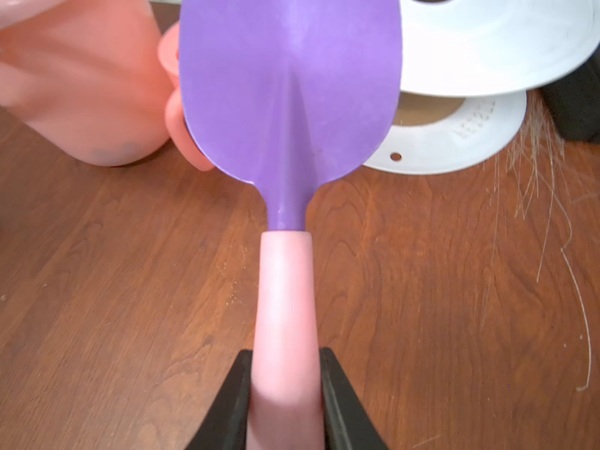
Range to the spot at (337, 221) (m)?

0.275

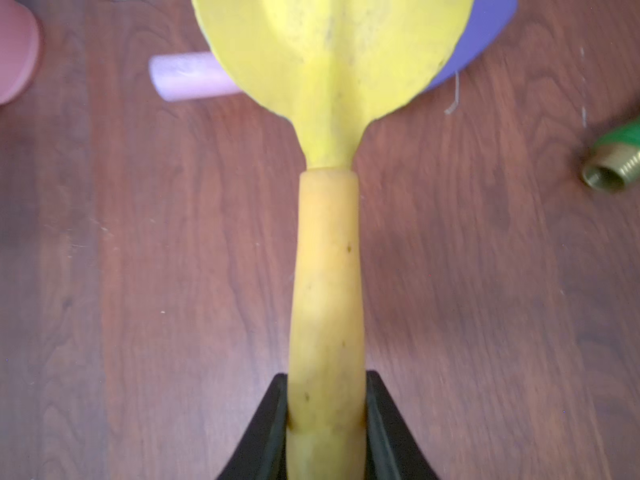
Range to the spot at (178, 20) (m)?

0.216

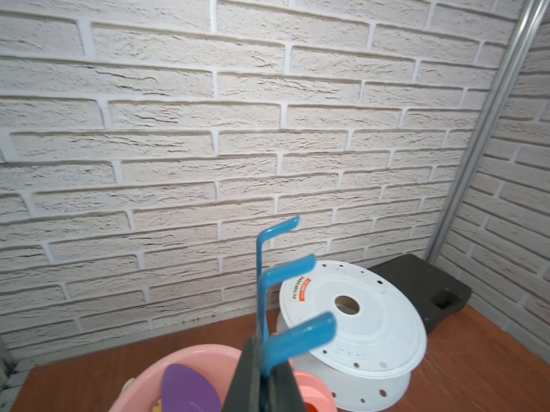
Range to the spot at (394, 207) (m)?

0.697

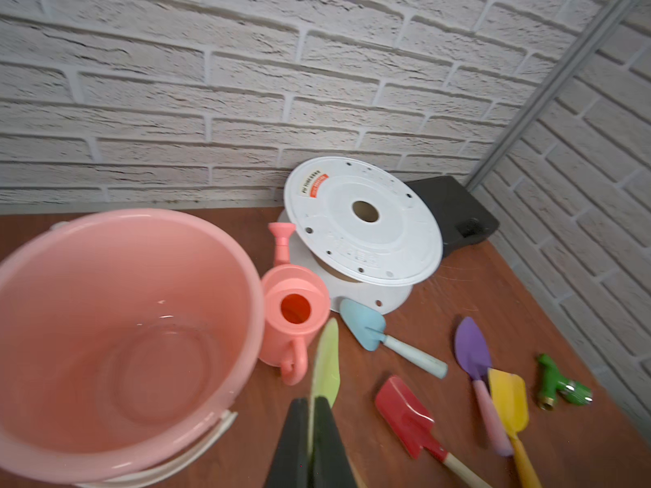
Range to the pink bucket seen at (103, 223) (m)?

0.259

